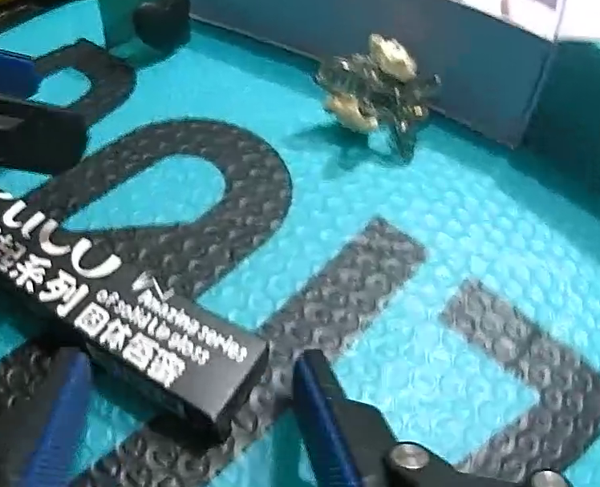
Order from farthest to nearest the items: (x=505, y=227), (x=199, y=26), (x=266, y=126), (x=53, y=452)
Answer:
(x=199, y=26), (x=266, y=126), (x=505, y=227), (x=53, y=452)

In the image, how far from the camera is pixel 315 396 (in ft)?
0.341

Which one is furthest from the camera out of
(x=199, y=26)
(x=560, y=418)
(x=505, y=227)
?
(x=199, y=26)

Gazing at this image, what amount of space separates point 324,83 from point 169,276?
9.9cm

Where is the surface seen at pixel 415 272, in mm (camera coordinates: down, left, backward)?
(10, -40, -165)

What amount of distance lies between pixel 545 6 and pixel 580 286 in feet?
0.919

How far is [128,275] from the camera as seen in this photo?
0.427 feet

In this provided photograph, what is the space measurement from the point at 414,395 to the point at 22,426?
0.104 m

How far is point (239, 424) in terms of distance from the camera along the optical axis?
12.6 centimetres

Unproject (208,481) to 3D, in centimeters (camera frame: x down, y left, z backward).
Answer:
(6.2, 2.1, -11.6)

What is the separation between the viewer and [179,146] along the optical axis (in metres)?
0.194

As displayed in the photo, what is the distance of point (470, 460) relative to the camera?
0.125 metres

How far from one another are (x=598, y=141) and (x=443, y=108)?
9.5 centimetres

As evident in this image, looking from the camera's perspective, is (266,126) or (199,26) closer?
(266,126)

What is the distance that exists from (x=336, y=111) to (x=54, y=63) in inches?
6.15

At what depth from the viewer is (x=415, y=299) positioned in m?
0.158

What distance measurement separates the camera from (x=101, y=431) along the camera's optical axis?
0.120m

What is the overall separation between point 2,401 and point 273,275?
9.3cm

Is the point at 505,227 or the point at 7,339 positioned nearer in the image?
the point at 7,339

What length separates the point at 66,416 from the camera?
0.090m

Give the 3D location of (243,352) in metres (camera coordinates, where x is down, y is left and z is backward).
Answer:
(0.027, 0.014, -0.121)

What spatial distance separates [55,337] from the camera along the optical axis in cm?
13.4

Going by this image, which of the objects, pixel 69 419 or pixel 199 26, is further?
pixel 199 26
